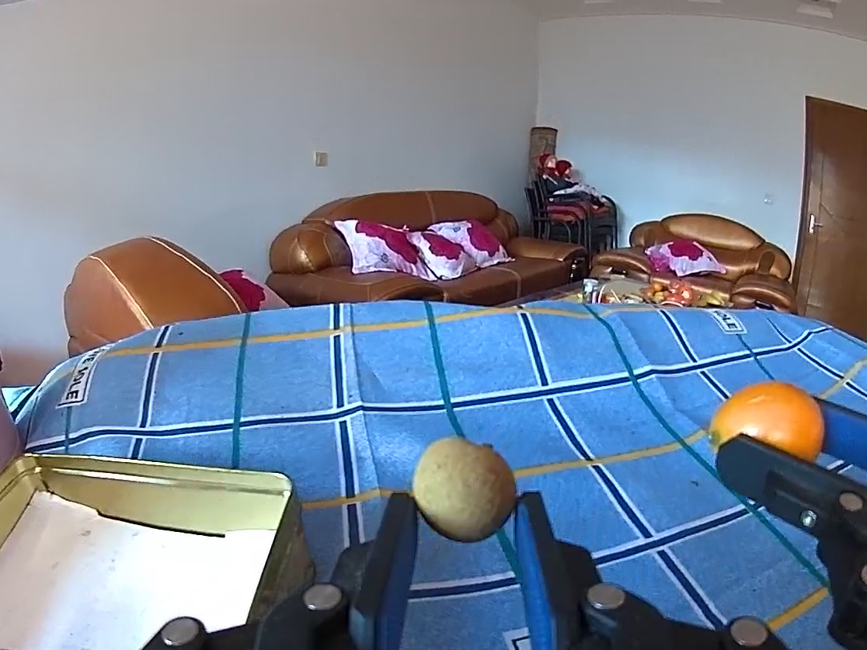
[request] Would the test x > width / 2 evaluate to true for the gold metal tray @ x=165, y=495? Return JSON.
[reply] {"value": "no"}
[request] If I push the gold metal tray @ x=165, y=495 from its left side, will it move toward the centre or away from the centre of the photo? Return JSON.
[reply] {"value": "toward the centre"}
